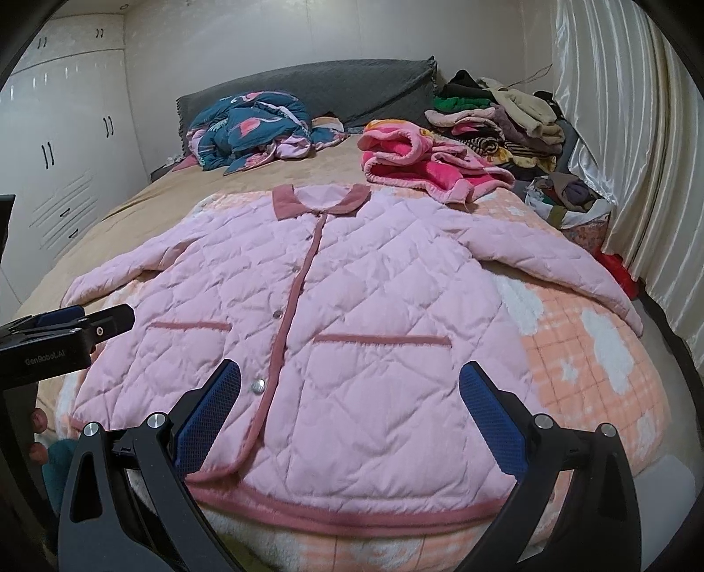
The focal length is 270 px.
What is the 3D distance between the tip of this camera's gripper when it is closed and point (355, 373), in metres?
0.118

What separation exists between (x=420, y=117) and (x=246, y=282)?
1966mm

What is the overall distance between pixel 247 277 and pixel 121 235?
787 millimetres

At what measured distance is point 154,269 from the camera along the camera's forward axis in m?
0.447

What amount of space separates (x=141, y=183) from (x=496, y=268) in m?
3.202

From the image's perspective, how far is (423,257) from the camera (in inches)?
15.10

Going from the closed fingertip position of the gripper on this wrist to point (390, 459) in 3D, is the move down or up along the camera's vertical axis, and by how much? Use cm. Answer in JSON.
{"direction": "down", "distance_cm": 9.6}

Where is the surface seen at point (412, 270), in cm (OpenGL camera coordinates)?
(8.5, 2.5, -36.2)

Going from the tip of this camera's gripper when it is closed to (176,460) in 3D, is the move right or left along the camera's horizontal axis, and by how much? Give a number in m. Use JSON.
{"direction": "left", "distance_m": 0.053}

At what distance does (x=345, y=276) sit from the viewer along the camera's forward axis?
0.362 m

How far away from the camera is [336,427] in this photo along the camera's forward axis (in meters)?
0.201

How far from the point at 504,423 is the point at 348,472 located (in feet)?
0.483

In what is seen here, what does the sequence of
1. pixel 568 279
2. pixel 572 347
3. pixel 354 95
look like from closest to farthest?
pixel 572 347, pixel 568 279, pixel 354 95

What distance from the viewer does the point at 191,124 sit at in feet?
4.531

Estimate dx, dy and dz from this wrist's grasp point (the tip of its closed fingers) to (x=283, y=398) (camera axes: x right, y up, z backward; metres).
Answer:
(-0.062, -0.063, -0.097)

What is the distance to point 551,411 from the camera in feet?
0.678

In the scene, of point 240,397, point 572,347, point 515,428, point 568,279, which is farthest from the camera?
point 568,279

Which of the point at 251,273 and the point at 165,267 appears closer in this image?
the point at 251,273

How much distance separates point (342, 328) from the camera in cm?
28.5

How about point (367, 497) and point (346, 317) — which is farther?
point (346, 317)

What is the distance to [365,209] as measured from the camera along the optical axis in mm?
544

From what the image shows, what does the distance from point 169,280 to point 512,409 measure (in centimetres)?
48.2

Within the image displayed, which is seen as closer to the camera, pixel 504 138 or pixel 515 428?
pixel 515 428

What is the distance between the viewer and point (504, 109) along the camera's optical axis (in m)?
1.202

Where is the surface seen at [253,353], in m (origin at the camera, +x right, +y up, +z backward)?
(-0.102, -0.068, -0.266)

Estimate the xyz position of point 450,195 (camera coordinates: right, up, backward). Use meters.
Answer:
(0.231, 0.217, -0.569)

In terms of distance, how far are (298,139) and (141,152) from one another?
91.84 inches
